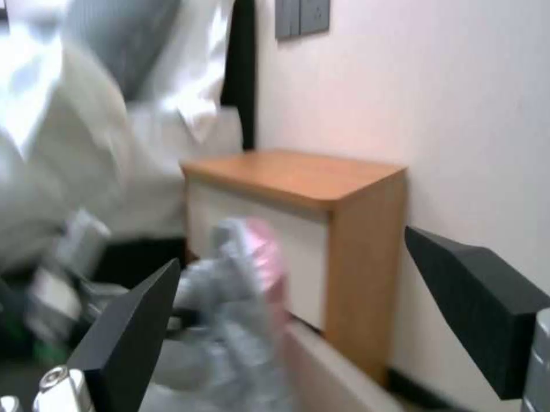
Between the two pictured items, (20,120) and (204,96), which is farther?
(204,96)

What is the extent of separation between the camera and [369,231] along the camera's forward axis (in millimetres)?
502

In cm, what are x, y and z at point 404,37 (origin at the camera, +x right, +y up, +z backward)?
(27.3, 26.7, -59.5)

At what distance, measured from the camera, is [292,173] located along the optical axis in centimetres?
53.7

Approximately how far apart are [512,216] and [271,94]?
0.622 meters

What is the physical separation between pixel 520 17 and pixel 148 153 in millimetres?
732

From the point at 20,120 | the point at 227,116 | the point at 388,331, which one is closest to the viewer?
the point at 20,120

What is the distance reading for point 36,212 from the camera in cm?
46.4

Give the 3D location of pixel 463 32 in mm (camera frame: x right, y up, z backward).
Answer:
(353, 244, -525)

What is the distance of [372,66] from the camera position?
645 millimetres

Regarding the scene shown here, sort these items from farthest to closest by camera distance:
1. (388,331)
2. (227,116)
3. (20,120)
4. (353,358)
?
1. (227,116)
2. (388,331)
3. (353,358)
4. (20,120)

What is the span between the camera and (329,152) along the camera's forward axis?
2.465ft

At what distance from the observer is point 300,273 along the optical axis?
1.479 ft

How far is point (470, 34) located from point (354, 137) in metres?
0.269

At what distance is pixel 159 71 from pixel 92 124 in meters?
0.341

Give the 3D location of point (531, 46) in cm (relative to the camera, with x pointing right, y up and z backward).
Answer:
(42.6, 19.9, -46.8)

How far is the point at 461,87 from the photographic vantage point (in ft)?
1.769

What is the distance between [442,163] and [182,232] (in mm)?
603

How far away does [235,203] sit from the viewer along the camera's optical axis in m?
0.527

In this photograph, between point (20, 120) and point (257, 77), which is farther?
point (257, 77)

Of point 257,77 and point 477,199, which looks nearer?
point 477,199

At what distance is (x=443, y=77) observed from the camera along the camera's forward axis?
0.556 meters

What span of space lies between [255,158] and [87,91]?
0.361 m
